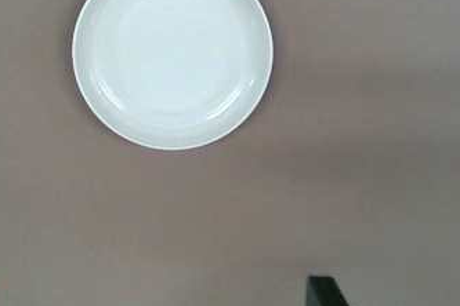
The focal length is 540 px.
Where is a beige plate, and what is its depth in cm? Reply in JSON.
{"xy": [173, 51], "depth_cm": 55.2}
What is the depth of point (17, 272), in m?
0.616
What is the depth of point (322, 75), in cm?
56.8
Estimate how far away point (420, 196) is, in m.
0.609
